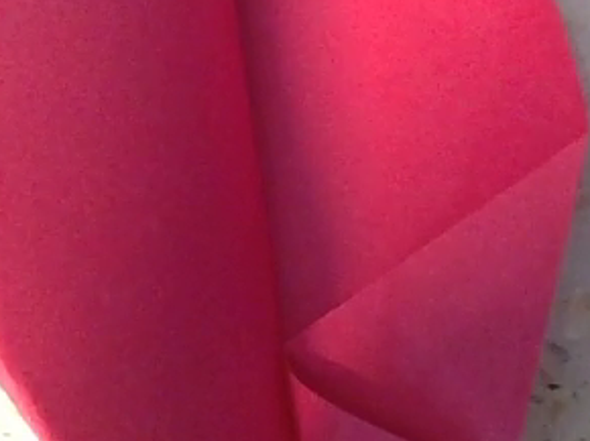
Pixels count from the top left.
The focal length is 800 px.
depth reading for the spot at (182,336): 4 in
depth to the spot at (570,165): 4 in
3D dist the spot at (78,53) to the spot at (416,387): 2 in
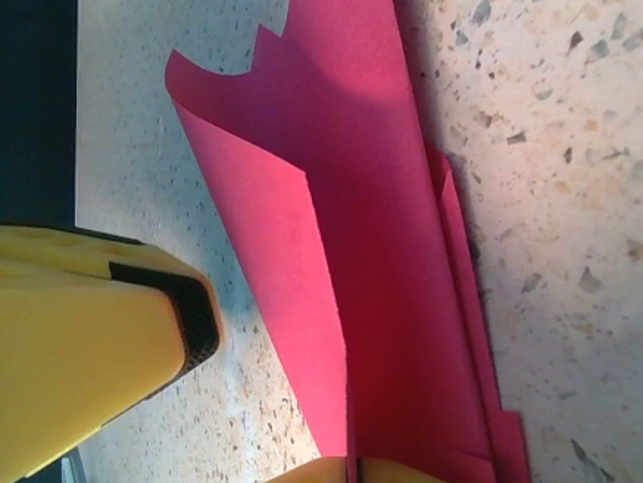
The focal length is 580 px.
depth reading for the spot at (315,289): 5 in
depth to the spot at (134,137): 12 in
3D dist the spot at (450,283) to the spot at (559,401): 1 in
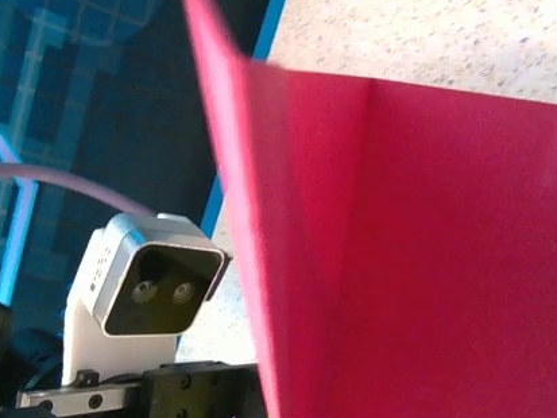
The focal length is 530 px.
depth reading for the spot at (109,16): 24 in
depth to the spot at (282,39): 23 in
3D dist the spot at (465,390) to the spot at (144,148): 21 in
